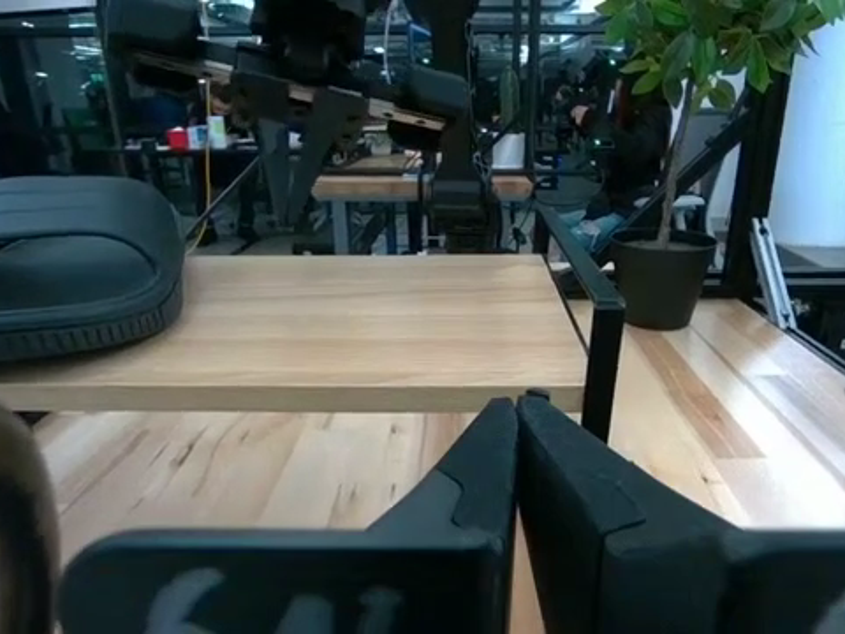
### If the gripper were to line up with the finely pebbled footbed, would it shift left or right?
Left

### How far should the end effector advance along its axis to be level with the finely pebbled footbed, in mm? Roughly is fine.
Approximately 135 millimetres

